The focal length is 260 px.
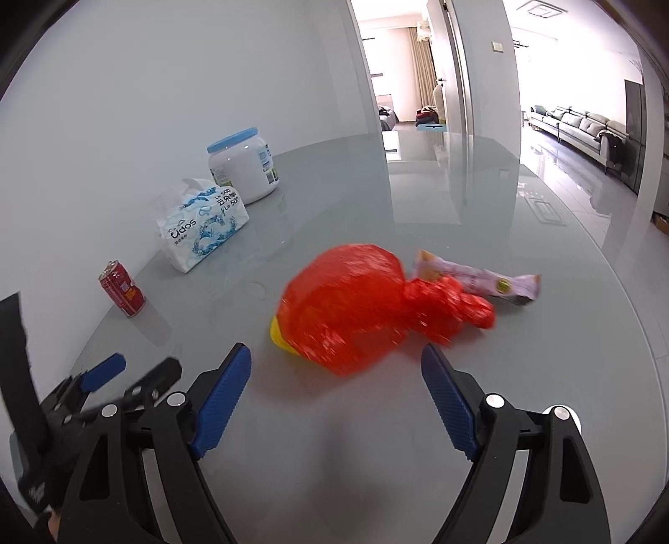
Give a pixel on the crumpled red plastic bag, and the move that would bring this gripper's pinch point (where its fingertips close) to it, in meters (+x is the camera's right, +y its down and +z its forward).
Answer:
(356,308), offset (0.011, -0.024, 0.018)

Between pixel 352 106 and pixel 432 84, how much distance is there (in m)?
3.953

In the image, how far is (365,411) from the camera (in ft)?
0.565

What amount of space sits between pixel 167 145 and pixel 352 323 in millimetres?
645

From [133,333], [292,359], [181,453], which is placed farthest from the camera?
[133,333]

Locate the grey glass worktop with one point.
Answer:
[544, 356]

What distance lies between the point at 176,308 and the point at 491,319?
0.378m

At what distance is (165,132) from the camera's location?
448 millimetres

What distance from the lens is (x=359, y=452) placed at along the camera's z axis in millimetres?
150

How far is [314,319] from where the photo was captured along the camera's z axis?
14.3cm

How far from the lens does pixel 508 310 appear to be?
202mm

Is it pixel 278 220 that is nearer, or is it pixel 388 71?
pixel 278 220

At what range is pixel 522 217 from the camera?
0.301 meters

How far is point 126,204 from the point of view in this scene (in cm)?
39.5

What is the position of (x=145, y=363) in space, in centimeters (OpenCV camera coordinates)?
(-24.0, 9.8, 25.0)

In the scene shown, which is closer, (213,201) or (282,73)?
(213,201)

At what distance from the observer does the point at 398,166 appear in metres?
0.523

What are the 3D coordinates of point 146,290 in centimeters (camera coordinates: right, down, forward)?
(-34.8, 0.9, 38.0)

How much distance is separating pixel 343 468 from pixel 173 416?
0.424 ft
